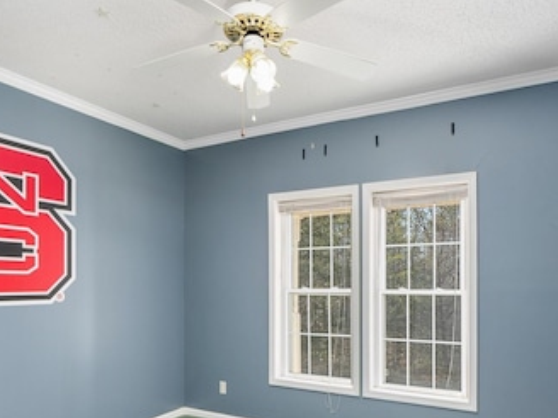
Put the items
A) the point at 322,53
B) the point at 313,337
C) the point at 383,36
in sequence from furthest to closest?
1. the point at 313,337
2. the point at 383,36
3. the point at 322,53

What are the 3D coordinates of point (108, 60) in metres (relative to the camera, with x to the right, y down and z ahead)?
(-1.08, -0.91, 3.26)

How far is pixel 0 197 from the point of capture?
330 cm

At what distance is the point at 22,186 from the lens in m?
3.46

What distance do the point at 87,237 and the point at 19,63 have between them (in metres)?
1.29

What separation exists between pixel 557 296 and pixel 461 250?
0.73m

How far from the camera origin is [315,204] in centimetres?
418

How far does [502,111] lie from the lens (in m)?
3.41

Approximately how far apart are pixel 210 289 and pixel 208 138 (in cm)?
148

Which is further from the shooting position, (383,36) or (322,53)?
(383,36)

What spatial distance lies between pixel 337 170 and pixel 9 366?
2.89 meters

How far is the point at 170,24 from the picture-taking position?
9.15 ft

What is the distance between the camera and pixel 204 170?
4.82 meters

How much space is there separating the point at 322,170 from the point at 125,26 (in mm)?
1911

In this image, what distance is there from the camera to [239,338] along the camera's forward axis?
4.31 m

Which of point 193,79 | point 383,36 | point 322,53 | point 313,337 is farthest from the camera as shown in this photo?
point 313,337

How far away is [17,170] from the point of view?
11.3ft

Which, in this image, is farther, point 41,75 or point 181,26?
point 41,75

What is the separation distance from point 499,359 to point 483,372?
0.15 metres

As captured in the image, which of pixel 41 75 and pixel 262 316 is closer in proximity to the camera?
pixel 41 75

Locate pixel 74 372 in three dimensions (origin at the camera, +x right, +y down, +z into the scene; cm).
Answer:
(-161, 131, 361)

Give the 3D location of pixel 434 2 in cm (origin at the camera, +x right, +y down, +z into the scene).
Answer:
(80, -102, 254)

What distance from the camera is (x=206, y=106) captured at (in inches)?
158
